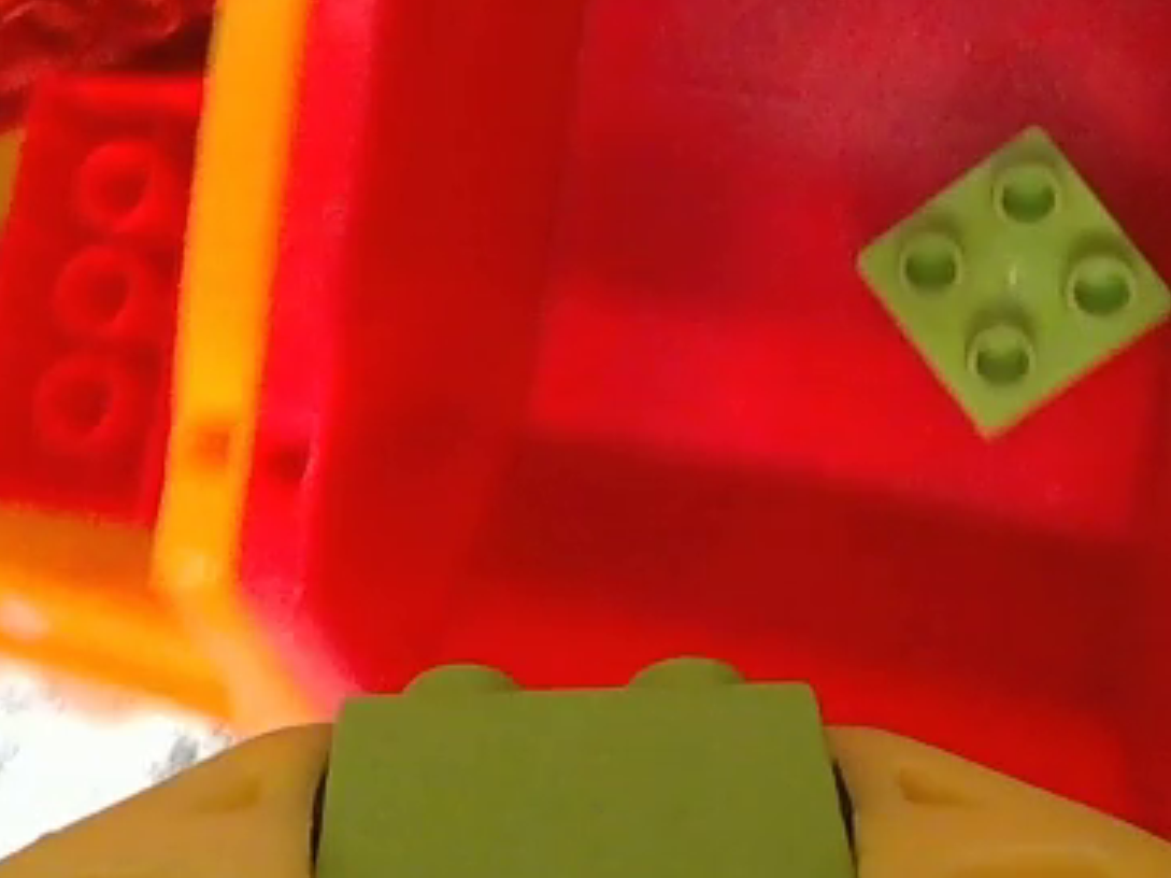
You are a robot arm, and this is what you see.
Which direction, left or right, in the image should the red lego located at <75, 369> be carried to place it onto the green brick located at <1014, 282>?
right
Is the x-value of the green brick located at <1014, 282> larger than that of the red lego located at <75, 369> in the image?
yes
